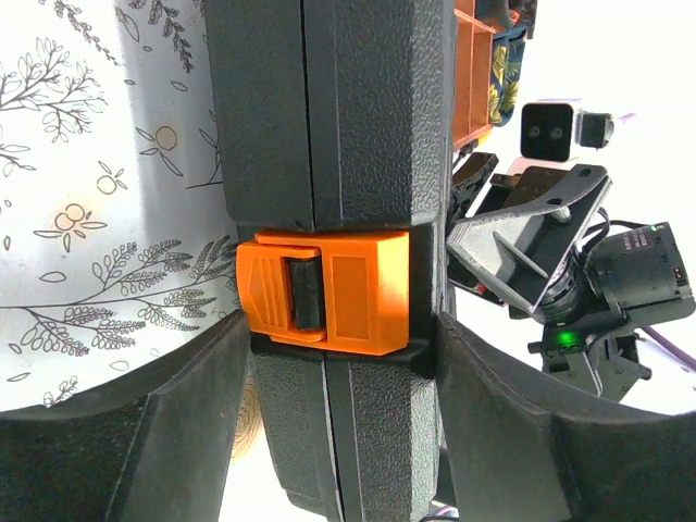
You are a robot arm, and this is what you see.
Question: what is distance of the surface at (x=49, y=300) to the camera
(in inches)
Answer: About 4.5 inches.

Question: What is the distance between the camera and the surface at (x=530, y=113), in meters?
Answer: Somewhere near 0.313 meters.

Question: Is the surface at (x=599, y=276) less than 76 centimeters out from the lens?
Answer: yep

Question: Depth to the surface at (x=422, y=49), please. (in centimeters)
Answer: It's roughly 11.1 centimeters from the lens.

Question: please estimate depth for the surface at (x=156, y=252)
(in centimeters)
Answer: Maybe 14.4 centimeters.

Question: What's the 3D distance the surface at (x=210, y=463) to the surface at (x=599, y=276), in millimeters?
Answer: About 308 millimeters apart.

